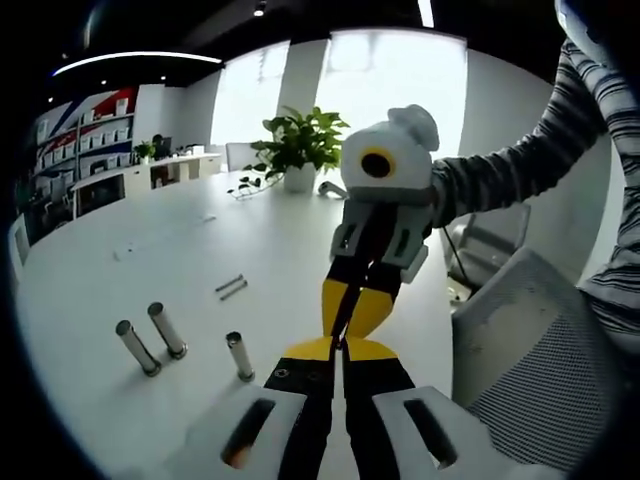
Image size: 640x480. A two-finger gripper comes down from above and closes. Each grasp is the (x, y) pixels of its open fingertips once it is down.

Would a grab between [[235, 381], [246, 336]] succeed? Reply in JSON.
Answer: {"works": true}

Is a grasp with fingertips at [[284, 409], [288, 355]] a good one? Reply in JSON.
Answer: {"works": false, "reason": "misses"}

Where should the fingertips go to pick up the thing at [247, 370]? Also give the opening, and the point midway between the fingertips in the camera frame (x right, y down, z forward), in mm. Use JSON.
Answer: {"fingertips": [[221, 361], [259, 353]], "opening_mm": 37, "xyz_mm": [-82, 100, 154]}

